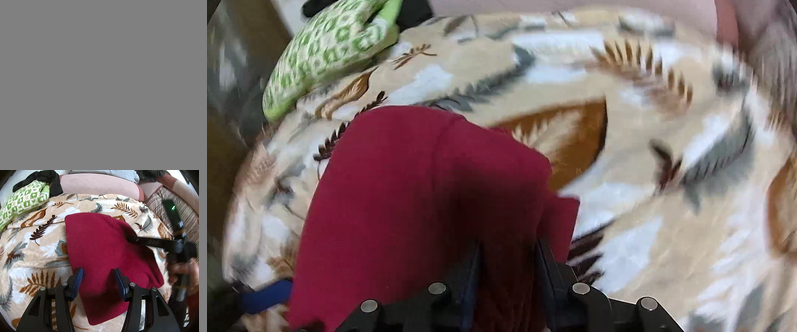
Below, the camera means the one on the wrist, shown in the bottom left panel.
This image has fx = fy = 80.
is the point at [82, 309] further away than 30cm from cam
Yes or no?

no

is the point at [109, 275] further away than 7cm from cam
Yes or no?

yes

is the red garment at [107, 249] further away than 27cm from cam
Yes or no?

no

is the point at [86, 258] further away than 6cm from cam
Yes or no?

yes

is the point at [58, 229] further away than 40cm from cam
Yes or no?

no

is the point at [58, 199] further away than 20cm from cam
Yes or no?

yes

